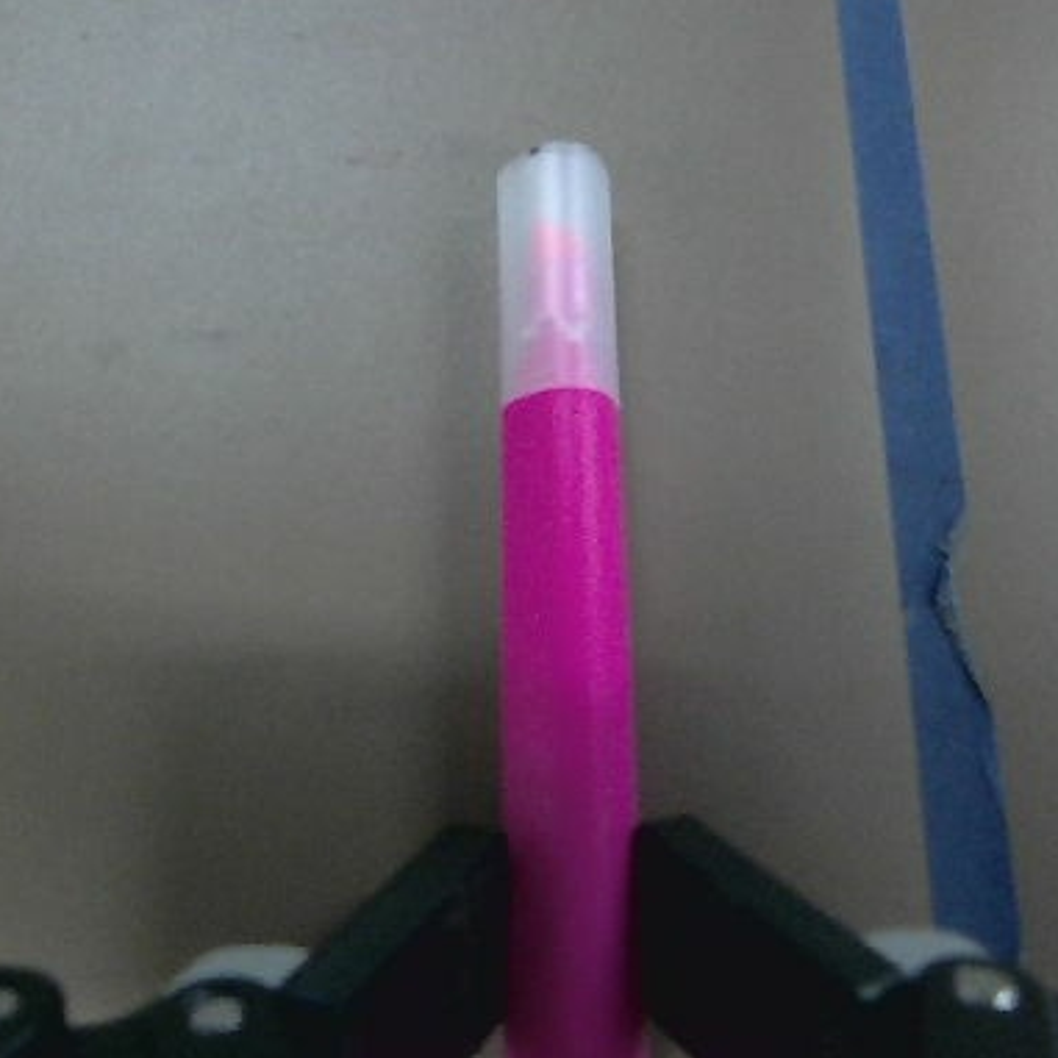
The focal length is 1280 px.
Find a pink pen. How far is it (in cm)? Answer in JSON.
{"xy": [565, 601], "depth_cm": 15.0}
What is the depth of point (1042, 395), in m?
0.174
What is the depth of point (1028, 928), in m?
0.149
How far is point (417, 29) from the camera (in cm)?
19.5
